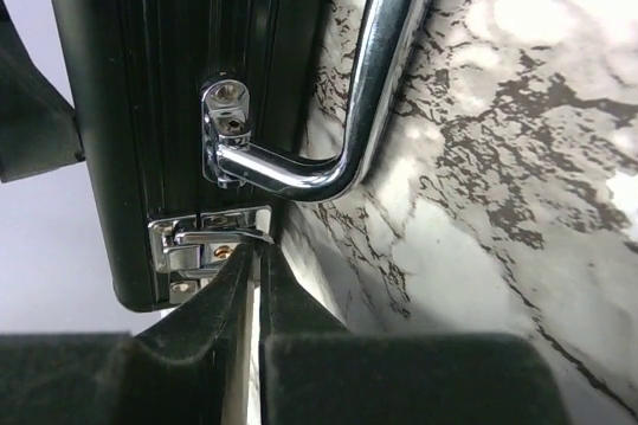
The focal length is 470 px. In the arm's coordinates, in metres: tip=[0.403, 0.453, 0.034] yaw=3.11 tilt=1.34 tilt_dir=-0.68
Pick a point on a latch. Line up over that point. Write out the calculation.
Latch: pixel (192, 245)
Spot straight below the gripper: (312, 246)
Gap right in the picture ≈ -0.015 m
Gap up in the picture ≈ 0.000 m
Picture right, in the arm's axes = (cos(yaw), sin(yaw)) = (cos(3.11), sin(3.11)) = (-1.000, 0.032)
Picture up, in the arm's axes = (-sin(yaw), cos(yaw)) = (-0.032, -1.000)
Move = gap right × picture right + gap up × picture up = -0.015 × (-1.000, 0.032) + 0.000 × (-0.032, -1.000) = (0.015, 0.000) m
Target = tip + move = (0.403, 0.453) + (0.015, 0.000) = (0.418, 0.453) m
Distance to move = √(0.015² + 0.000²) = 0.015 m
Lined up already (within 0.02 m)? 0.015 < 0.02, so yes
